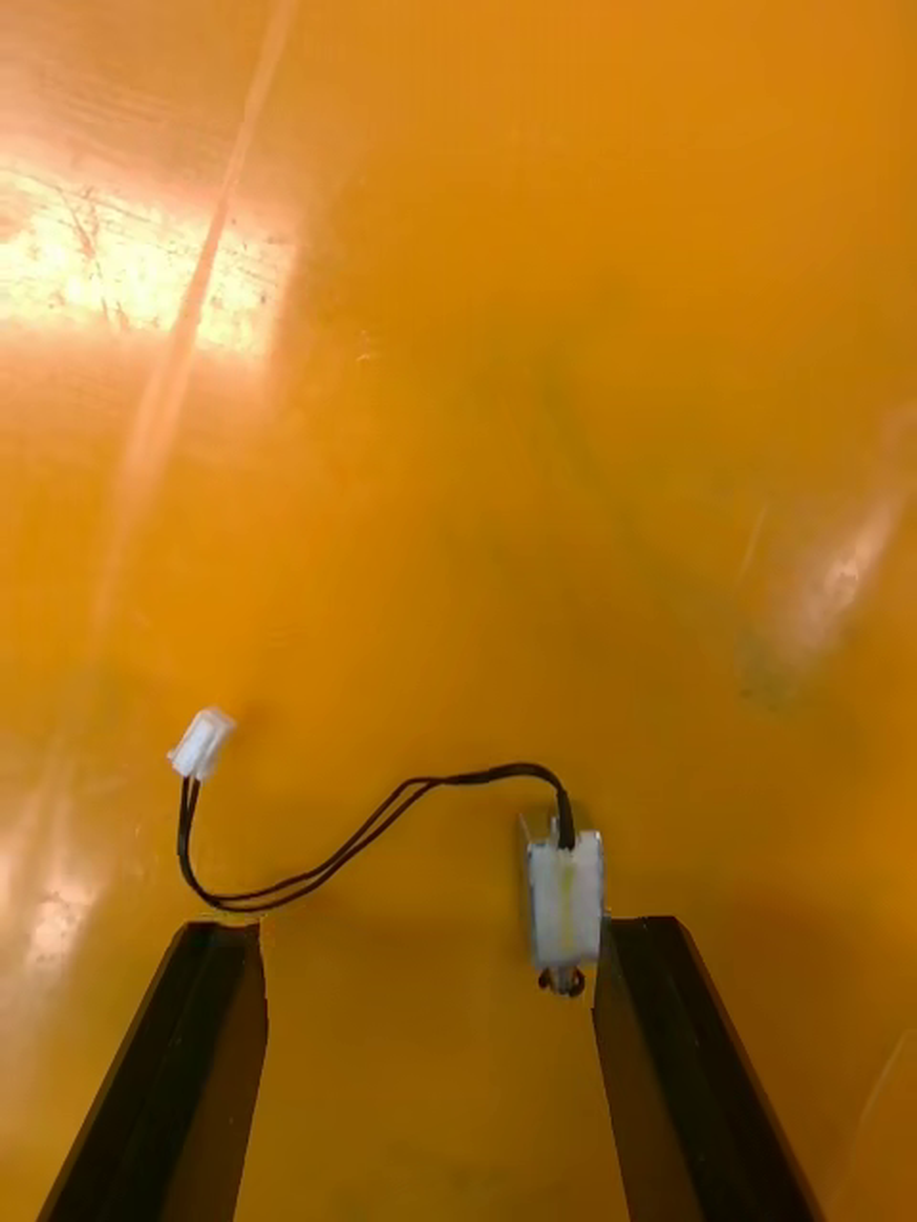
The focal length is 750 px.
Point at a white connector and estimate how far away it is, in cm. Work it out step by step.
Pixel: (199, 753)
Endpoints: (181, 775), (224, 714)
Apparent size = √((224 − 181)² + (775 − 714)²) = 75 px
Physical size ≈ 1.1 cm
Distance from the camera = focal length × physical size / apparent size = 750 × 1.1 / 75 = 11.0 cm
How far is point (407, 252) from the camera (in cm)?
10.1
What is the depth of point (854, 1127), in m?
0.136
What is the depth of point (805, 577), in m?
0.115
